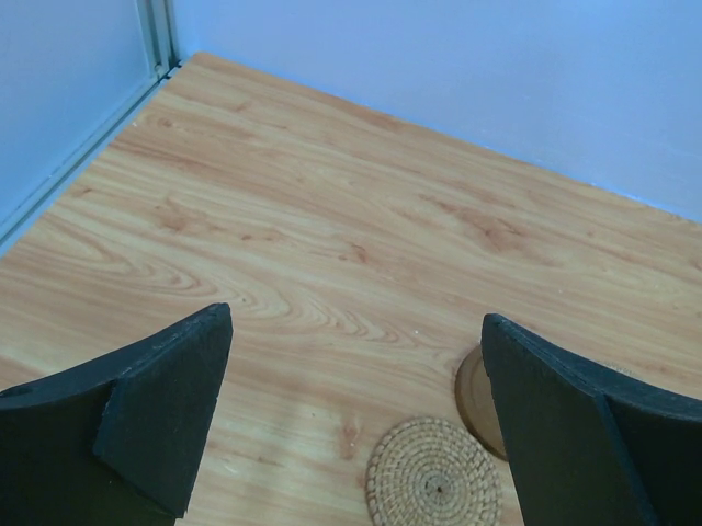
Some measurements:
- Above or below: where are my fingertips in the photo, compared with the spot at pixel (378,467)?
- In the photo, the fingertips are above the spot at pixel (378,467).
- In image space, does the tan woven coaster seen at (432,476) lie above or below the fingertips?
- The tan woven coaster seen at (432,476) appears below the fingertips in the 2D image.
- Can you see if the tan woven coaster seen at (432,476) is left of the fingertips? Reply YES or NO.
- NO
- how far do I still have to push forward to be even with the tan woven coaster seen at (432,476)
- I'd say 0.008 m.
